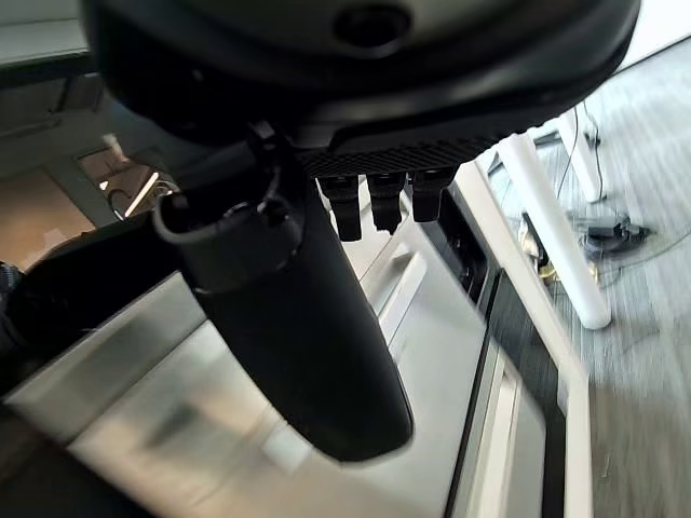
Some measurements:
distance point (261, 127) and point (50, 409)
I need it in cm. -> 14.5
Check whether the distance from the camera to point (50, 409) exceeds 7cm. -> yes
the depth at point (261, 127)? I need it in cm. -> 5.2
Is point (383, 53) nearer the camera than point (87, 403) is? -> yes
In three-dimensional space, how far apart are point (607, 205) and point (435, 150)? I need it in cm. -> 135.8
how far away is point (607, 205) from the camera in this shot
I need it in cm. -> 109.9
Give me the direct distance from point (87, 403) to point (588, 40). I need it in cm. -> 18.3
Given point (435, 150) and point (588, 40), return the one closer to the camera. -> point (588, 40)
